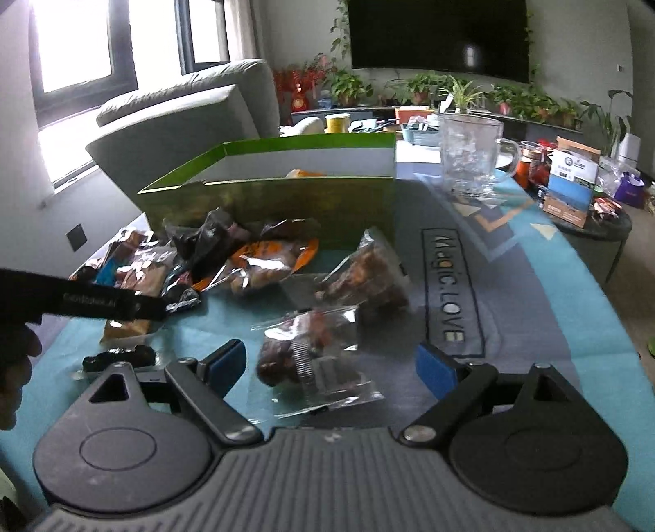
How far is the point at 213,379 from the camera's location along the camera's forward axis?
0.10 m

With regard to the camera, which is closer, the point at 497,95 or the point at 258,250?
the point at 258,250

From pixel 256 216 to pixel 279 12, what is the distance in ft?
9.29

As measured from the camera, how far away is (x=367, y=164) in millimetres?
425

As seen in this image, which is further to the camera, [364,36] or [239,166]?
[364,36]

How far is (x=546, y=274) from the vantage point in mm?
221

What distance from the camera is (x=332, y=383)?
14.1cm

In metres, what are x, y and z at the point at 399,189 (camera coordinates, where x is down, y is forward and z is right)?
(-0.113, 0.393, 0.093)

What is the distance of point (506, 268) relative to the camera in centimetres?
23.5

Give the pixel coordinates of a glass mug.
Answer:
[471, 160]

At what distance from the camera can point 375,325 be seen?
19.8 centimetres

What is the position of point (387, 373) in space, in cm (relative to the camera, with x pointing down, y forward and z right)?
(5.8, 16.6, 3.3)

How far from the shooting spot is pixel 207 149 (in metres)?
0.70

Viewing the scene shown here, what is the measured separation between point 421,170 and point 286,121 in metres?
2.37

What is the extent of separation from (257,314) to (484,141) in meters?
0.32

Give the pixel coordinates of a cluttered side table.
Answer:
(600, 228)

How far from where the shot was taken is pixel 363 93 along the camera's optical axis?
222.9 cm

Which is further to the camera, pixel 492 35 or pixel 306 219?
pixel 492 35

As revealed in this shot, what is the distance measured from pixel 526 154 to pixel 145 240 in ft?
3.71
